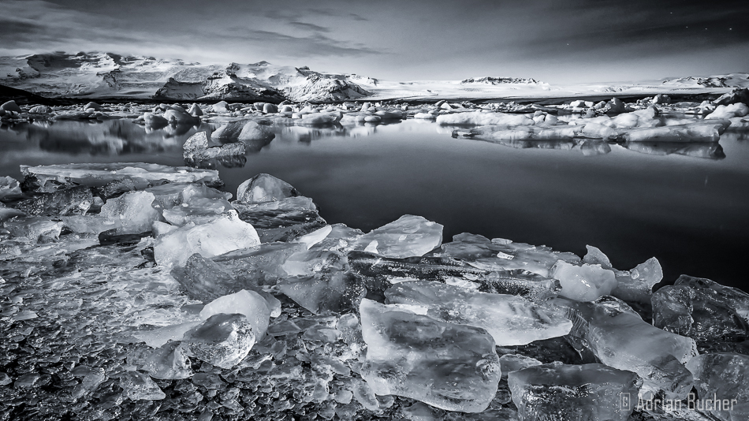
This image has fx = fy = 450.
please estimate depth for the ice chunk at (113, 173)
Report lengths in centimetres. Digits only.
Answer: 377
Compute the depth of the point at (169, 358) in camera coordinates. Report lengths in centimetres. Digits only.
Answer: 156
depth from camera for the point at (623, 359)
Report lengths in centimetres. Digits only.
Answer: 157
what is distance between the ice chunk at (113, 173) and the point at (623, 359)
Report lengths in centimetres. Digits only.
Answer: 382
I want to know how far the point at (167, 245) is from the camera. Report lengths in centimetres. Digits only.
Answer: 219
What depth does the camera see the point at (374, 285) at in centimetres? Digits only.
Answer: 204
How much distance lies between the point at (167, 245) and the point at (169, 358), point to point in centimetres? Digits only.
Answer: 77
